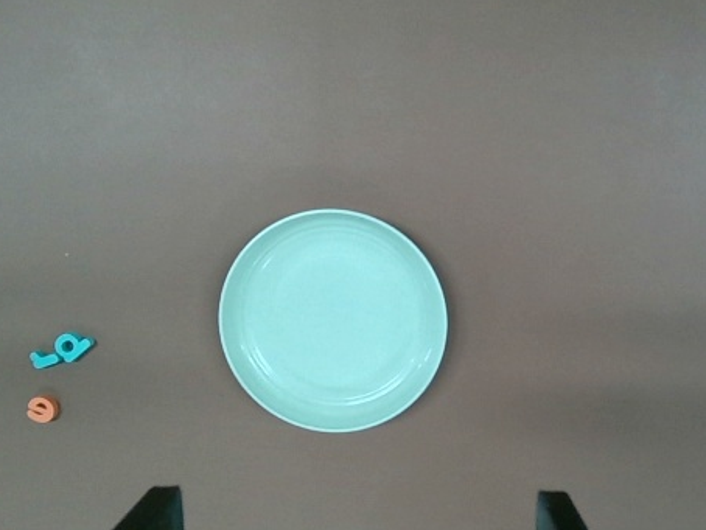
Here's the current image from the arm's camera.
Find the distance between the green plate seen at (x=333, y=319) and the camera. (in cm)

About 54.1cm

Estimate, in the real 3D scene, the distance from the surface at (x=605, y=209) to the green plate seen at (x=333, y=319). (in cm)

About 25.6cm

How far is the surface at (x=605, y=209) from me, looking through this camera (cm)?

About 50.1cm

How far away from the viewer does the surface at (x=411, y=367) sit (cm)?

About 53.1cm

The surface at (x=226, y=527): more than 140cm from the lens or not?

No

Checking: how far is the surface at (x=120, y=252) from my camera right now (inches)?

About 22.2in

